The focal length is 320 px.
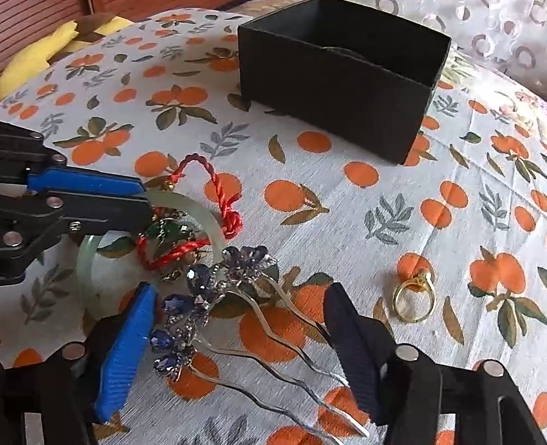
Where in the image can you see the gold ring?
(411, 300)

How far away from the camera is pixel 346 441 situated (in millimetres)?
99

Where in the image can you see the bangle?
[190, 205]

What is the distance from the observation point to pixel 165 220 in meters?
0.148

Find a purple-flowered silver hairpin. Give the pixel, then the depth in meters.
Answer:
(200,300), 0.112 meters

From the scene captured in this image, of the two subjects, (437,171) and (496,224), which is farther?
(437,171)

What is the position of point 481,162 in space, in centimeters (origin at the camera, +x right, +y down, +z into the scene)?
(15.4, -4.1, 19.3)

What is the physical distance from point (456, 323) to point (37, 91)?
387 millimetres

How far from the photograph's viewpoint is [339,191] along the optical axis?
0.170 metres

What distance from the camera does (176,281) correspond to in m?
0.134

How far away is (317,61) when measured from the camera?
16.3 centimetres

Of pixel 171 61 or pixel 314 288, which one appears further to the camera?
pixel 171 61

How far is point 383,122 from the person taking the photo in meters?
0.168

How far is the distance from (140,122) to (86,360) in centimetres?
17.6

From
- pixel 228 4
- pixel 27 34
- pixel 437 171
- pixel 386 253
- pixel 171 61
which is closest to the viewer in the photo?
pixel 386 253

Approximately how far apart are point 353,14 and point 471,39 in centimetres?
186.2

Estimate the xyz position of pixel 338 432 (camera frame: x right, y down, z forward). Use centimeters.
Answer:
(2.7, 8.0, 10.1)

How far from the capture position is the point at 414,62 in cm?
22.6

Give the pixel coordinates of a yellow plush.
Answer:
[36, 53]

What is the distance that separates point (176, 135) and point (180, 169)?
1.56 inches

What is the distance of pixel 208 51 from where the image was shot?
26.7cm
